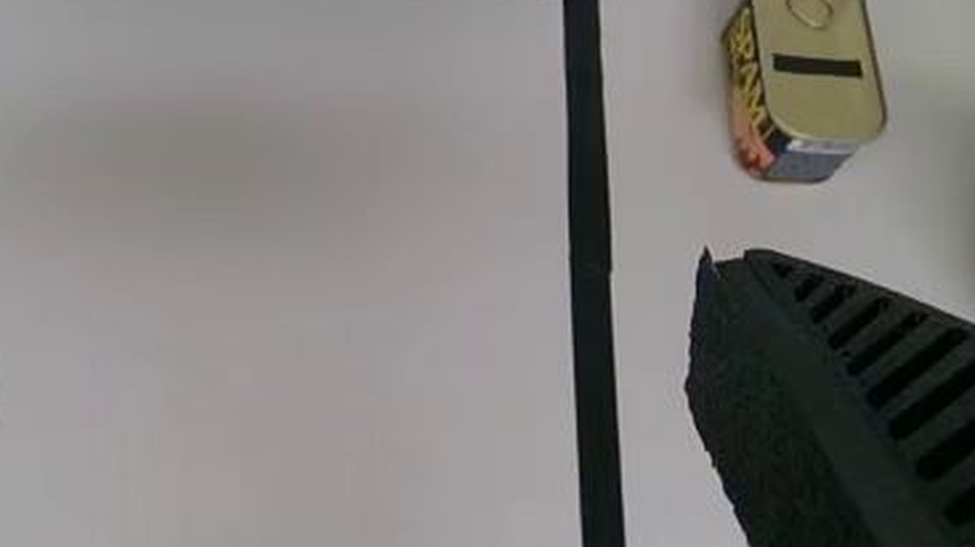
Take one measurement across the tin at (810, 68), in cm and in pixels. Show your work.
Actual size ≈ 6.5 cm
Opposite edges: (729, 76), (874, 63)
Size in the image = sqrt((874 - 729)^2 + (76 - 63)^2) = 146 px
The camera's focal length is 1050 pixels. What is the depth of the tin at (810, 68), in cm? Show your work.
Depth = focal length * actual size / size in the image = 1050 * 6.5 / 146 = 46.7 cm
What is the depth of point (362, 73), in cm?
51.0
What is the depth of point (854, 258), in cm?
48.7
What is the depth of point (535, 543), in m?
0.421
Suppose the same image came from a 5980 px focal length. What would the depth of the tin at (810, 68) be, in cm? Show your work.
Depth = focal length * actual size / size in the image = 5980 * 6.5 / 146 = 266.2 cm
